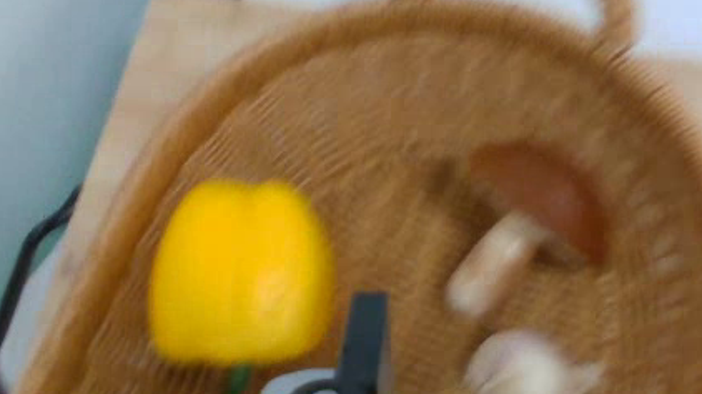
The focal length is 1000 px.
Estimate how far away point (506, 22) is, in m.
0.456
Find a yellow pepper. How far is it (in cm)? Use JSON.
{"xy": [242, 270], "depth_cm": 40.3}
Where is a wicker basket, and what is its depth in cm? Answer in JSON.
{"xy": [365, 108], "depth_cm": 48.7}
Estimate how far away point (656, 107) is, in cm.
44.2
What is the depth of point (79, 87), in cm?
57.9
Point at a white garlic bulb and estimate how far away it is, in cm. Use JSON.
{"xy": [523, 383], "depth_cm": 41.0}
